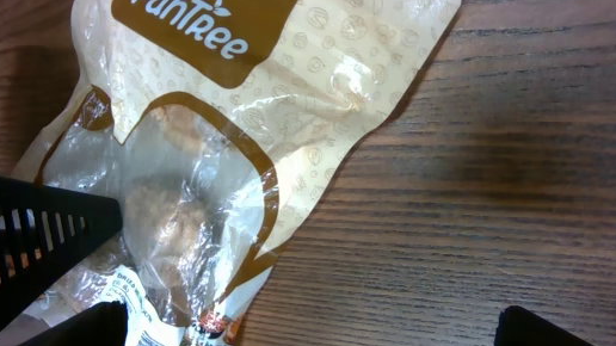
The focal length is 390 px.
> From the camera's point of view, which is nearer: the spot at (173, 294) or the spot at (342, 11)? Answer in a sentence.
It's the spot at (342, 11).
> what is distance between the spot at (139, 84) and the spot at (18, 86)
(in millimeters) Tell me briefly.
Somewhere around 109 mm.
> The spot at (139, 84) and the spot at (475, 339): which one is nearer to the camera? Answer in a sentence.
The spot at (475, 339) is in front.
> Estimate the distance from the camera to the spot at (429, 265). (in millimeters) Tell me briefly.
About 143 mm from the camera.
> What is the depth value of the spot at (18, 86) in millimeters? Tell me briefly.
218 mm or so.
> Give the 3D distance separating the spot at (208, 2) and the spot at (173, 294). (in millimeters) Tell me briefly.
Roughly 124 mm in a straight line.
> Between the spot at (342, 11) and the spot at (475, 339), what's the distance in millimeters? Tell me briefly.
Straight line: 129 mm.
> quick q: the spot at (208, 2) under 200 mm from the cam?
yes
